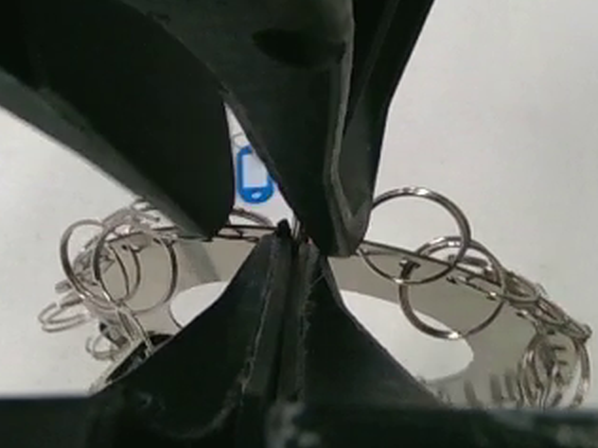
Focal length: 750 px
Query: how much further is the point at x=595, y=348 than the point at x=351, y=205 from the cam
Result: 24.9cm.
Query: Report the depth value at the point at x=542, y=248.
Result: 41.7cm.
Query: Hey, which is nearer the camera, the point at x=146, y=367 or the point at x=438, y=231?
Result: The point at x=146, y=367.
